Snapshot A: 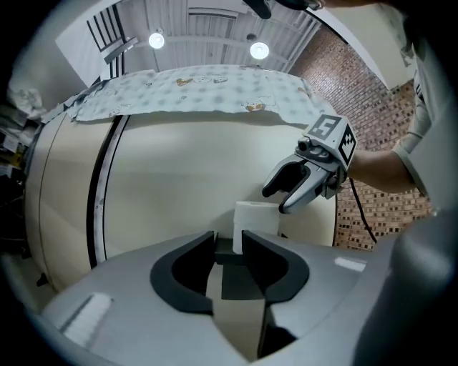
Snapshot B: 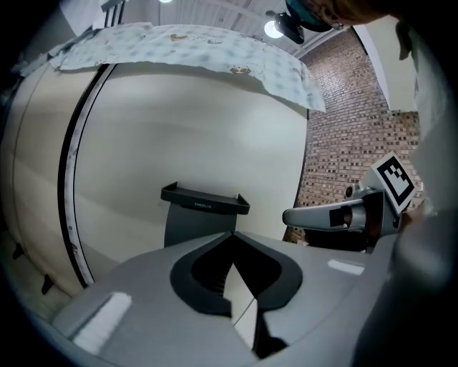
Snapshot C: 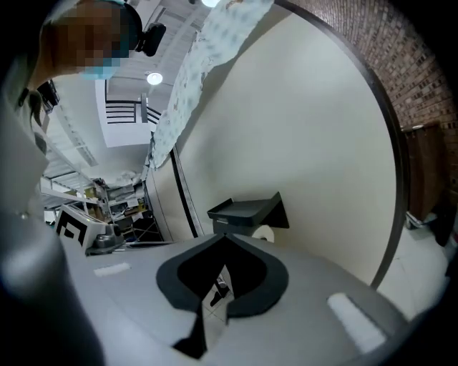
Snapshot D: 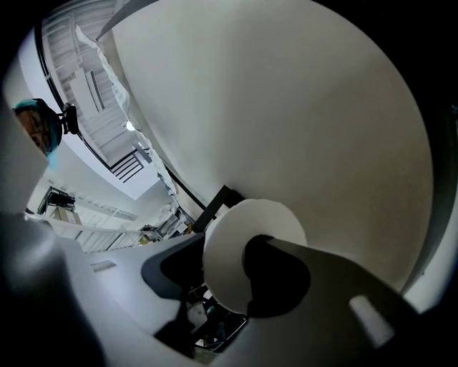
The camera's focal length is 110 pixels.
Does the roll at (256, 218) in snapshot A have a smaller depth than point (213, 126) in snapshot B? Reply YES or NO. YES.
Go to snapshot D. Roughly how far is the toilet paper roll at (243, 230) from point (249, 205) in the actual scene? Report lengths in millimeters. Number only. 20
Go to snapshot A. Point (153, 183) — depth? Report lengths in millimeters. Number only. 298
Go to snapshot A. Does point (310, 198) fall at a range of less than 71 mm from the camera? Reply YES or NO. NO.
